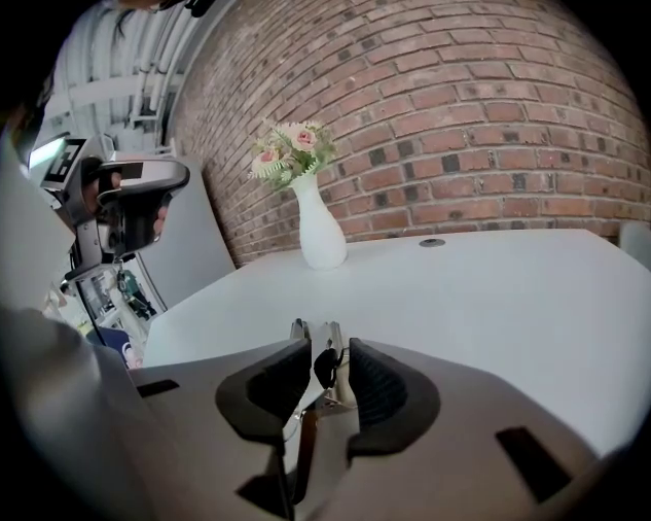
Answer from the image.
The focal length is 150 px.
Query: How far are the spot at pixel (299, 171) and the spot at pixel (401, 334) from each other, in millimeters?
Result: 312 mm
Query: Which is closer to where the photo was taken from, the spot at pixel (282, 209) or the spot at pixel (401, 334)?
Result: The spot at pixel (401, 334)
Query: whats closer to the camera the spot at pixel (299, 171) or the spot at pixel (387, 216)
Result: The spot at pixel (299, 171)
